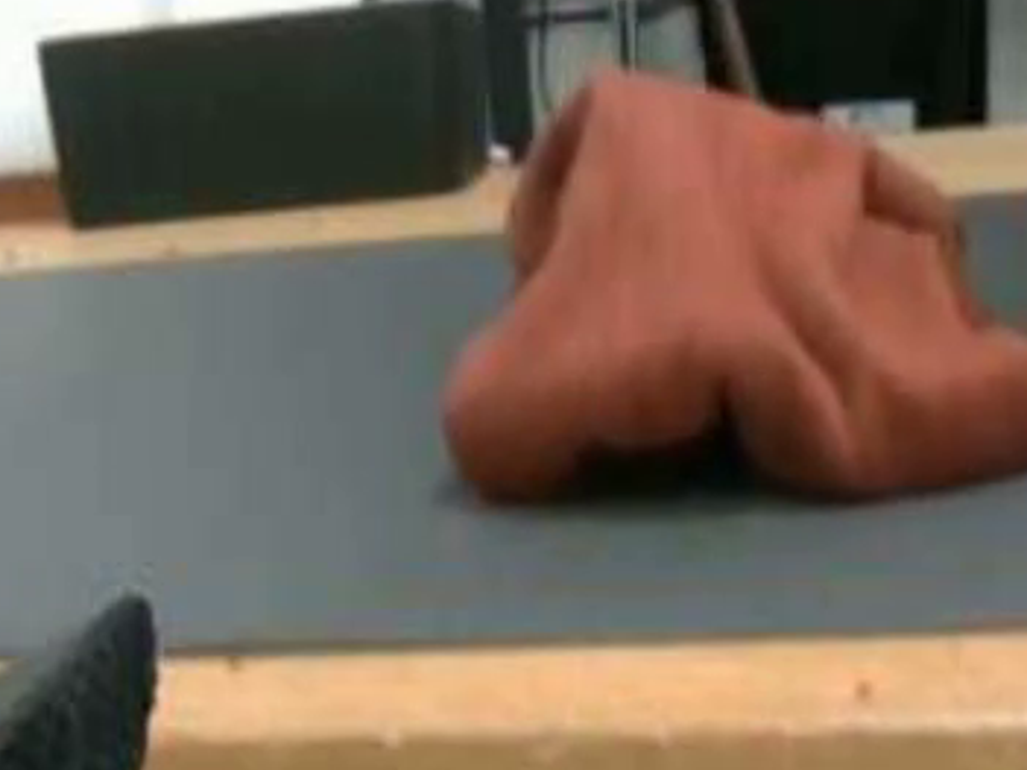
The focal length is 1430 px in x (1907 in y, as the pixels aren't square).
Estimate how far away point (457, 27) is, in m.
0.813
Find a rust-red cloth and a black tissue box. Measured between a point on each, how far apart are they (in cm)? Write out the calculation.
Rust-red cloth: pixel (741, 267), depth ≈ 30.1 cm
Black tissue box: pixel (261, 112), depth ≈ 81.2 cm
Offset in the image plane ≈ 27.2 cm
Depth offset = 81.2 - 30.1 = 51.1 cm
Total distance = sqrt(offset in the image plane^2 + depth offset^2) = sqrt(27.2^2 + 51.1^2) = 57.9 cm
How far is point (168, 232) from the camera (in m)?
0.792
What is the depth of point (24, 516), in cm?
33.8
